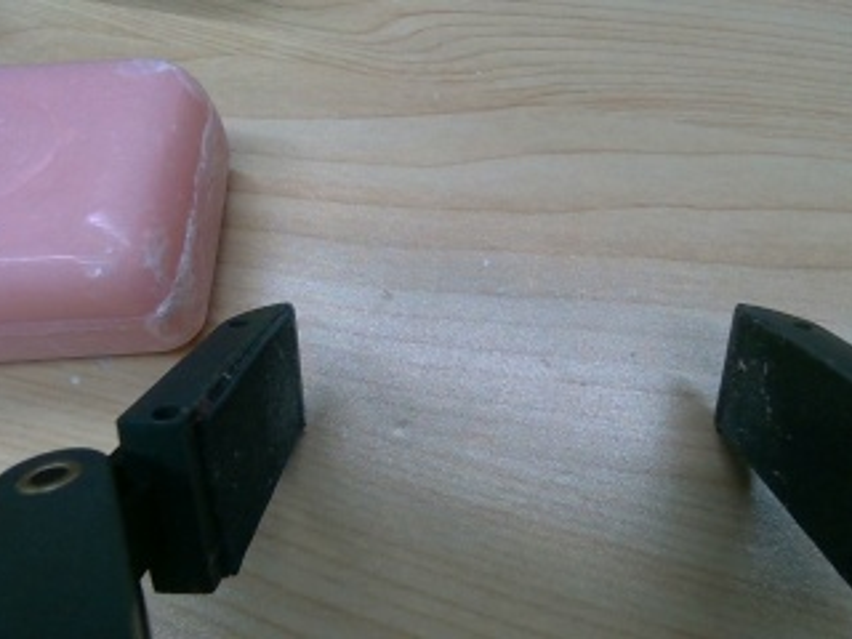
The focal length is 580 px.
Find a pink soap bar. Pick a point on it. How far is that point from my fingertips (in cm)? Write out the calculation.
Where the fingertips would meet: at (508, 353), depth ≈ 11.2 cm
Pink soap bar: at (65, 155), depth ≈ 9.7 cm
Forward = object depth - fingertip depth = 9.7 - 11.2 = -1.5 cm
Right of the fingertips ≈ -7.6 cm
Down from the fingertips ≈ -3.4 cm
Total distance = sqrt(forward^2 + right^2 + down^2) = sqrt((-1.5)^2 + (-7.6)^2 + (-3.4)^2) = 8.5 cm
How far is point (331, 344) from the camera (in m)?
0.111
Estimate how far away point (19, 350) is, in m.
0.100
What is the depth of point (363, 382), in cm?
10.7
